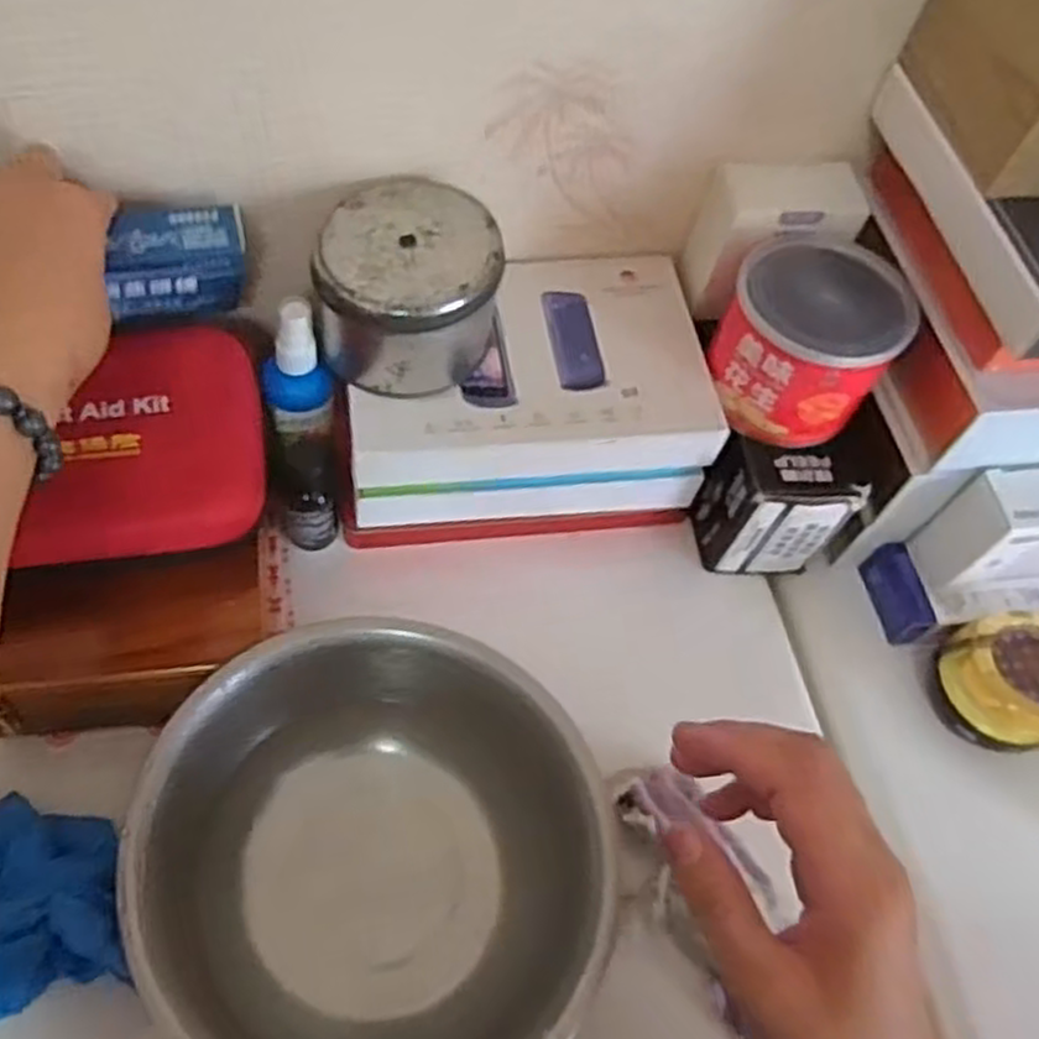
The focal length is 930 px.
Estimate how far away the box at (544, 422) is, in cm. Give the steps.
Opposite edges: (346, 395), (717, 397)
True size: about 20.8 cm
Size in the image = sqrt((717 - 346)^2 + (397 - 395)^2) = 371 px
Depth = focal length * true size / size in the image = 930 * 20.8 / 371 = 52.1 cm
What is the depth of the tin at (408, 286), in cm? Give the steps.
Opposite edges: (408, 175), (408, 398)
True size: about 11.4 cm
Size in the image = 398 - 175 = 223 px
Depth = focal length * true size / size in the image = 930 * 11.4 / 223 = 47.5 cm
